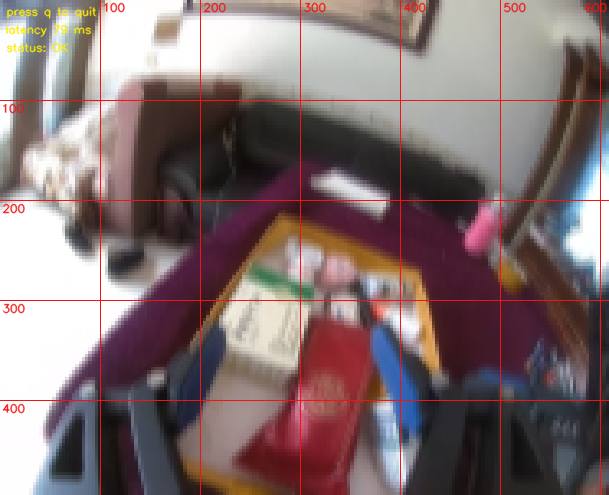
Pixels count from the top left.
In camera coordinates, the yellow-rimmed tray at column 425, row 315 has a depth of 29 centimeters.
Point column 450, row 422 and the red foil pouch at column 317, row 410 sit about 13 centimeters from each other.
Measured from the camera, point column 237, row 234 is 34 centimeters away.
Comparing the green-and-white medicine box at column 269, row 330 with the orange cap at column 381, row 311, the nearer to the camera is the green-and-white medicine box.
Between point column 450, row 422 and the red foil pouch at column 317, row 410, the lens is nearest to point column 450, row 422.
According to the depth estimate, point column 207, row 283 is 26 centimeters from the camera.
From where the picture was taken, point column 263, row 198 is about 46 centimeters away.
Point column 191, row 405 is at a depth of 6 centimeters.
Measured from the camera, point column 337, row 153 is 149 centimeters away.
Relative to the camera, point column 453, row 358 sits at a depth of 28 centimeters.
